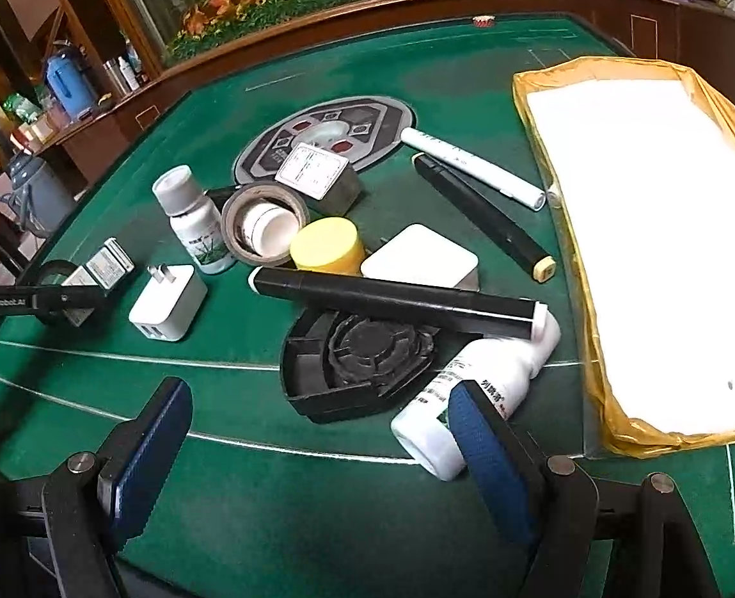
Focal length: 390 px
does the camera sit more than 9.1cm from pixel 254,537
Yes.

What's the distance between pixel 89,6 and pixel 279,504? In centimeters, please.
About 190.3cm.

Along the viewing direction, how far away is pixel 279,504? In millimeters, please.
About 161mm.

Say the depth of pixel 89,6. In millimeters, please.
About 989mm.

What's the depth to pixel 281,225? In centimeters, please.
About 24.7cm.

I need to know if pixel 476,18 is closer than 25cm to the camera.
No.

